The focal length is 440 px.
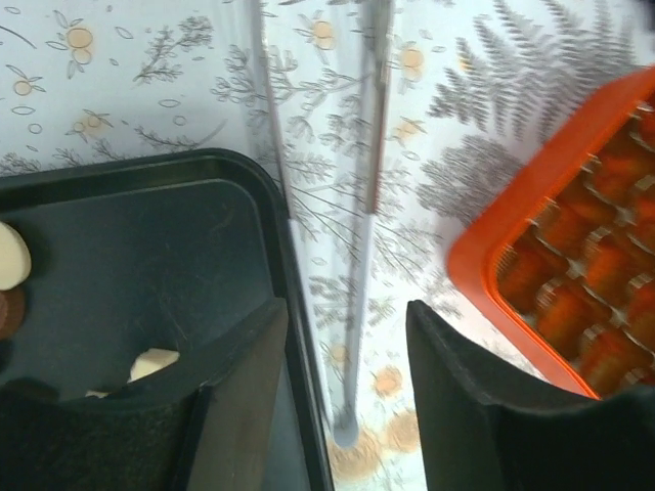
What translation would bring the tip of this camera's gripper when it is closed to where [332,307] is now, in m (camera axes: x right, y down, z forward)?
(-0.003, 0.020, 0.137)

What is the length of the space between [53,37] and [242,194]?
136 mm

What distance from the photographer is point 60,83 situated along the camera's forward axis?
261mm

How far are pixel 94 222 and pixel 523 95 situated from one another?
0.28 meters

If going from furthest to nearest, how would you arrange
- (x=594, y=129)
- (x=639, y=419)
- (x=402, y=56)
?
(x=402, y=56)
(x=594, y=129)
(x=639, y=419)

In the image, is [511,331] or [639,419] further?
[511,331]

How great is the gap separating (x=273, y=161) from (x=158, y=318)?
120 millimetres

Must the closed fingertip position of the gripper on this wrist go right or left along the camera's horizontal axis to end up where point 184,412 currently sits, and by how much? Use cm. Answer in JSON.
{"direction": "left", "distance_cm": 2.7}

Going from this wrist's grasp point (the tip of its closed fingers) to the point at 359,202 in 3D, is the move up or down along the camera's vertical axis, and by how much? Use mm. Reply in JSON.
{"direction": "up", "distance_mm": 48}

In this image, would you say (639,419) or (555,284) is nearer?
(639,419)

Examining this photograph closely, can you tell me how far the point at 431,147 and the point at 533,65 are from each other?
0.09 metres

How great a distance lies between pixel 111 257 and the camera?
0.27 meters

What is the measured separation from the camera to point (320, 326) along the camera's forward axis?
28.6cm

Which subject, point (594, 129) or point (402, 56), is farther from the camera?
point (402, 56)

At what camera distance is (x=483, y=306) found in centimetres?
26.9

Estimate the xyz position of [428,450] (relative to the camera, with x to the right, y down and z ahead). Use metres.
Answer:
(0.025, 0.051, 0.108)

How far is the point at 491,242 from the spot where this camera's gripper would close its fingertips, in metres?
0.13

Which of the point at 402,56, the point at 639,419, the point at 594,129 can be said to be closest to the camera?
the point at 639,419

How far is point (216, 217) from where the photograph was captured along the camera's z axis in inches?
10.75

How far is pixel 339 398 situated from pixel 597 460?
0.26 metres

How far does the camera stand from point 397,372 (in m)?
0.29

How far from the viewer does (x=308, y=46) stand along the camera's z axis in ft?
0.90

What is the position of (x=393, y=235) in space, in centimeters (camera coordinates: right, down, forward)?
(4.4, -0.6, 28.7)

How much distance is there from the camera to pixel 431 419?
0.342 ft

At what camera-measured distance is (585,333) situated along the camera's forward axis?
27.0cm

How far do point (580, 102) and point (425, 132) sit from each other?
116 millimetres

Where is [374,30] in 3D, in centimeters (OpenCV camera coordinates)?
(3.0, -13.6, 27.7)
